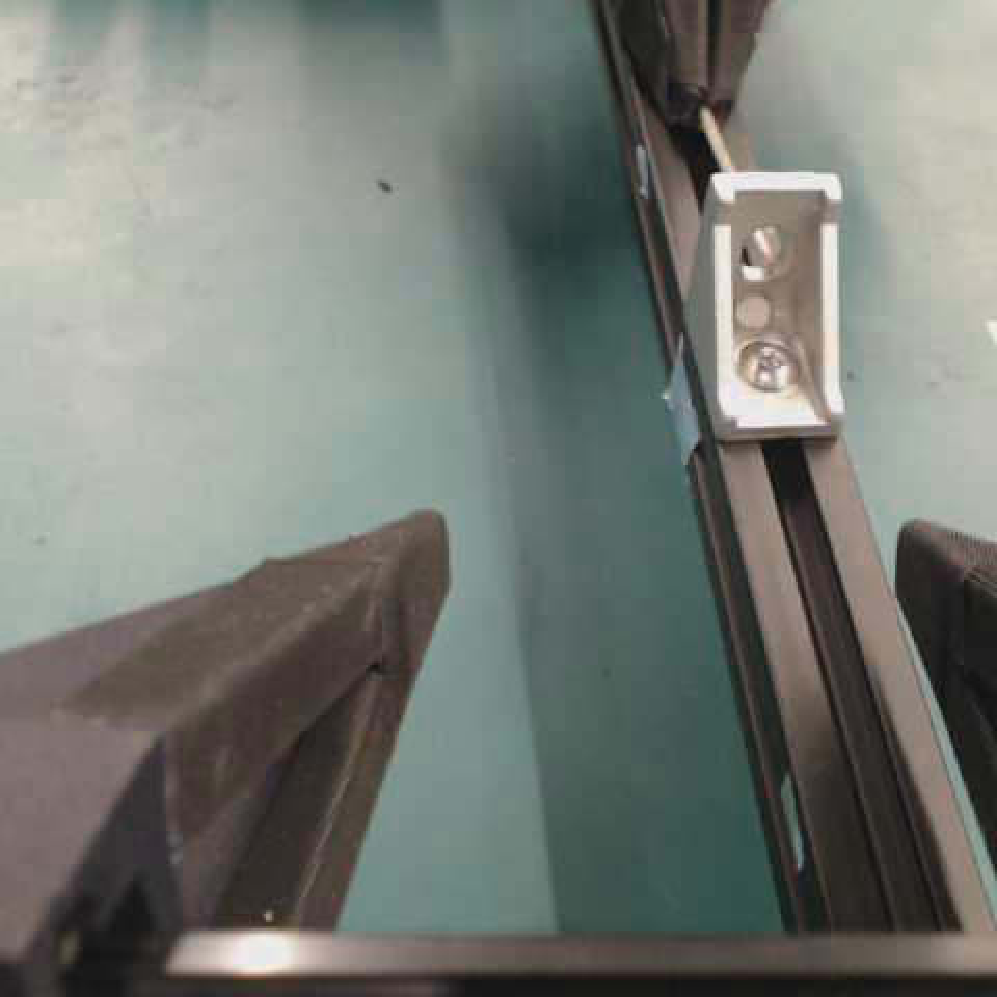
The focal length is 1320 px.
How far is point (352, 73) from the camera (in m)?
0.300
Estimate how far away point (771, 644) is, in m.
0.170
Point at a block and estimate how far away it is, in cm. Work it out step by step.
Position in the image: (773, 302)
Edge pixels: (761, 173), (766, 436)
Size in the image = sqrt((766 - 761)^2 + (436 - 173)^2) = 263 px
True size: about 3.7 cm
Depth = focal length * true size / size in the image = 1320 * 3.7 / 263 = 18.6 cm
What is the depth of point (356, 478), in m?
0.226
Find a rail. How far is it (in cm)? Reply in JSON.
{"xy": [831, 665], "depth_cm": 17.3}
